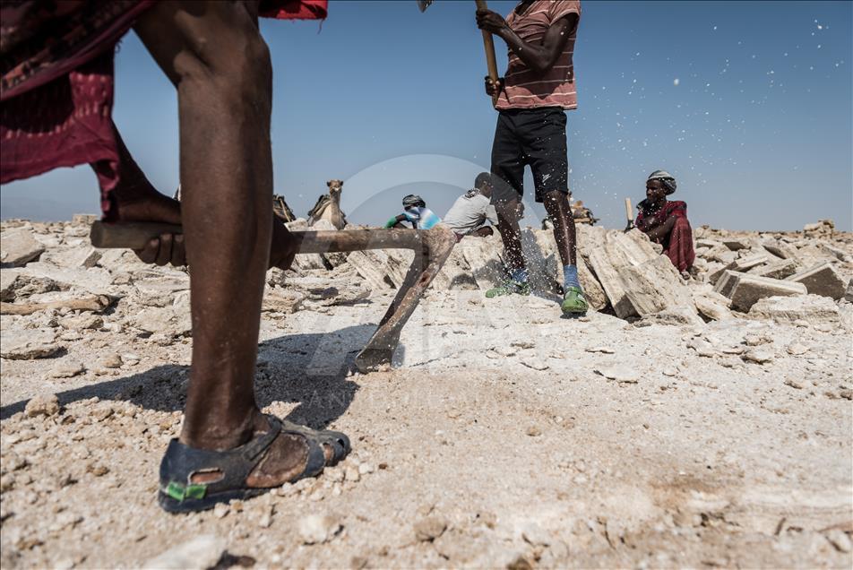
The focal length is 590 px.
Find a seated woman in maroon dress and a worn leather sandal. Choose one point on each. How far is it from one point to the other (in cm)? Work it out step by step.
Seated woman in maroon dress: pixel (667, 221), depth ≈ 412.2 cm
Worn leather sandal: pixel (235, 467), depth ≈ 95.3 cm
Offset in the image plane ≈ 210.5 cm
Depth offset = 412.2 - 95.3 = 316.9 cm
Straight-line distance = √(offset in the image plane² + depth offset²) = √(210.5² + 316.9²) = 380.4 cm
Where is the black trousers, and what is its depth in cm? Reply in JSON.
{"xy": [530, 151], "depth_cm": 269.4}
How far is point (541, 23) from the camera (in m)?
2.60
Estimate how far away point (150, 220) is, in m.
1.08
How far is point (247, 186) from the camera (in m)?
0.92
